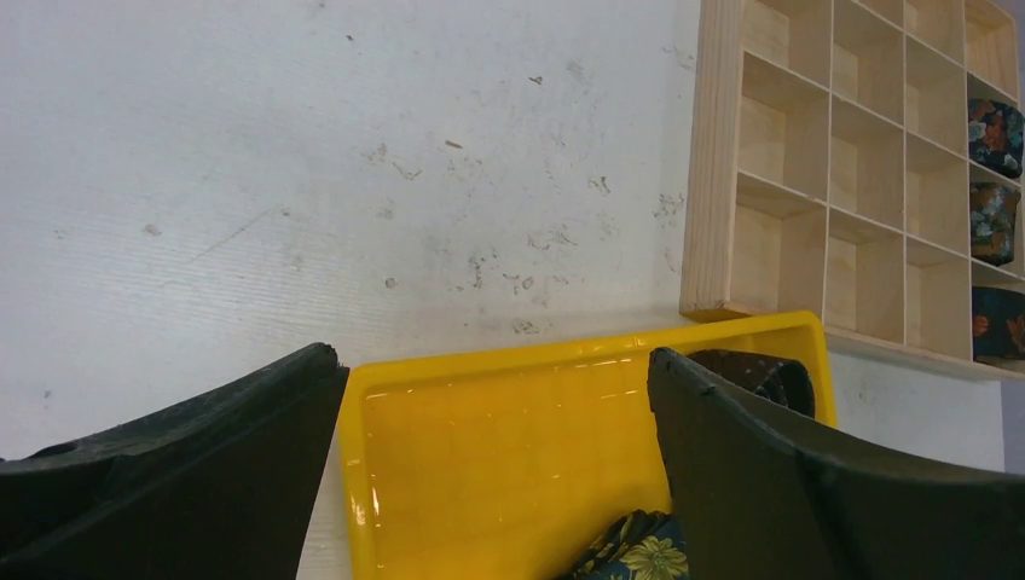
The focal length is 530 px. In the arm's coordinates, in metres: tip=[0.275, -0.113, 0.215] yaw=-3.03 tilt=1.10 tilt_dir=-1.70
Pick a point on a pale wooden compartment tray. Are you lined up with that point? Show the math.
Pale wooden compartment tray: at (788, 238)
Going straight down, the gripper lands at: (389, 367)
Gap right in the image ≈ 0.369 m
Gap up in the image ≈ 0.125 m
Image right, in the arm's axes = (cos(yaw), sin(yaw)) = (cos(-3.03), sin(-3.03)) = (-0.994, -0.111)
Image up, in the arm's axes = (-sin(yaw), cos(yaw)) = (0.111, -0.994)
Move = gap right × image right + gap up × image up = 0.369 × (-0.994, -0.111) + 0.125 × (0.111, -0.994) = (-0.353, -0.165) m
Target = tip + move = (0.275, -0.113) + (-0.353, -0.165) = (-0.078, -0.278) m
Distance to move = √((-0.353)² + (-0.165)²) = 0.390 m
Lined up (within 0.02 m)? 0.390 ≥ 0.02, so no
